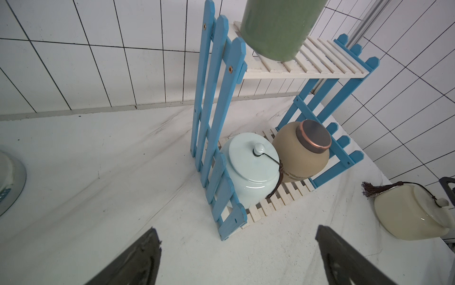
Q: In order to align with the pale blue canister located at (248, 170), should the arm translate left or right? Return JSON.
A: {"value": "right"}
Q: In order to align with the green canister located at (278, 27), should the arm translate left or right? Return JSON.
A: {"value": "right"}
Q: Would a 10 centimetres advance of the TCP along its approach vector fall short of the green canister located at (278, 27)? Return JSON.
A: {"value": true}
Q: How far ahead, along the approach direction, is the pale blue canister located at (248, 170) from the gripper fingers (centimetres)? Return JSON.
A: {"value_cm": 14.9}
